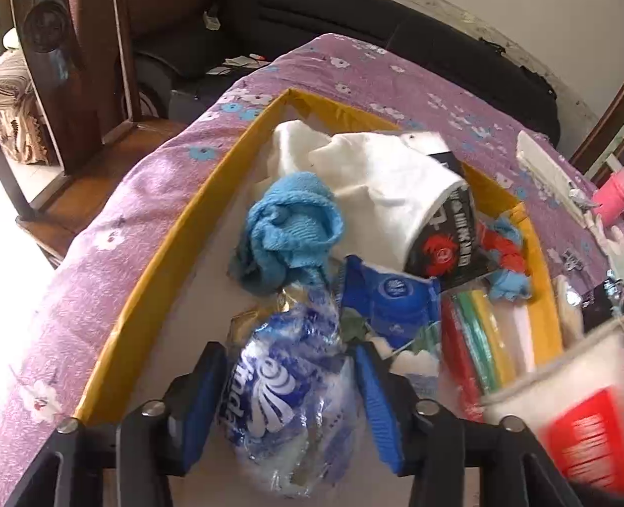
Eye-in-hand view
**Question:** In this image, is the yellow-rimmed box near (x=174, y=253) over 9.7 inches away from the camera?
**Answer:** Nope.

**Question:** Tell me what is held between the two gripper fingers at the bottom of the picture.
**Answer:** It is a shiny, crinkled plastic packet in blue and clear with white printing.

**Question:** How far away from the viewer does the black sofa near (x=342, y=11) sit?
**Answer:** About 41 inches.

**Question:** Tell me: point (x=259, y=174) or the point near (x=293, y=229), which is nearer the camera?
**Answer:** The point near (x=293, y=229).

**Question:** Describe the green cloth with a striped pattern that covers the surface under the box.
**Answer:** The cloth under the box is purple with a flower pattern, not green with stripes.

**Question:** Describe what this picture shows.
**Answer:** A black and blue gripper is at a shiny plastic packet in a yellow-rimmed box of cloths and colourful packets, which sits on a purple flowered cloth with a dark seat behind it.

